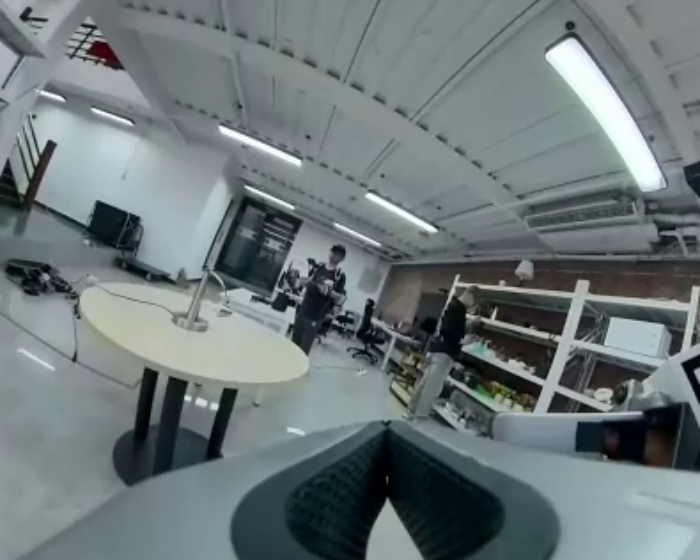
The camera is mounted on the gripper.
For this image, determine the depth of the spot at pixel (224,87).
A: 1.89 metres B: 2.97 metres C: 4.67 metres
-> B
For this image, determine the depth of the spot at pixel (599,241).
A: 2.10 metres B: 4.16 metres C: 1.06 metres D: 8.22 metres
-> A
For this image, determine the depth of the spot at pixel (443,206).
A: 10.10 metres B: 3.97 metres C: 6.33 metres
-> B
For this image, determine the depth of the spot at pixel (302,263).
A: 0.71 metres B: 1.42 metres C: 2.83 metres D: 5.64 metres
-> D
